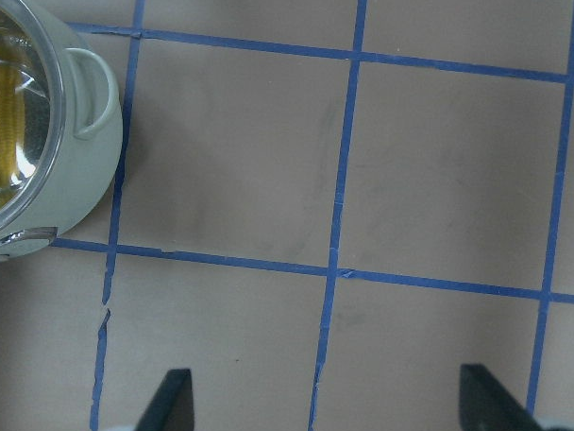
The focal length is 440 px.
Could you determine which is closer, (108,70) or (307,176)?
(108,70)

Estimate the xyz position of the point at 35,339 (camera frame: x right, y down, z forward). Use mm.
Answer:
(-282, 139, 490)

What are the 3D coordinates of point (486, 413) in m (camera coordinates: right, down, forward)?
(0.057, 0.057, 0.124)

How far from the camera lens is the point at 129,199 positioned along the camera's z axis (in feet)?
1.590

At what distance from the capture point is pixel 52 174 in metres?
0.352

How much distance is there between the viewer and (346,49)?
477 mm

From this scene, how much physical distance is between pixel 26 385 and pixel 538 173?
0.615m

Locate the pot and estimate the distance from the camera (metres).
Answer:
[77, 170], 0.381 metres

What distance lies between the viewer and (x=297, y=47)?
1.568ft

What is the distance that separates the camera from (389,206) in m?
0.480

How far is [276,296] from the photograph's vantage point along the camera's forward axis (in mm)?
484

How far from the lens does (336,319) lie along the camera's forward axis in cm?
48.3

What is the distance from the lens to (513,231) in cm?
47.8

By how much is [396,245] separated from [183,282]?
0.239m

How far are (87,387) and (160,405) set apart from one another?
437mm

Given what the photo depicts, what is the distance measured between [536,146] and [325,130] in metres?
0.231

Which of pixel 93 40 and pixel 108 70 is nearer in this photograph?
pixel 108 70
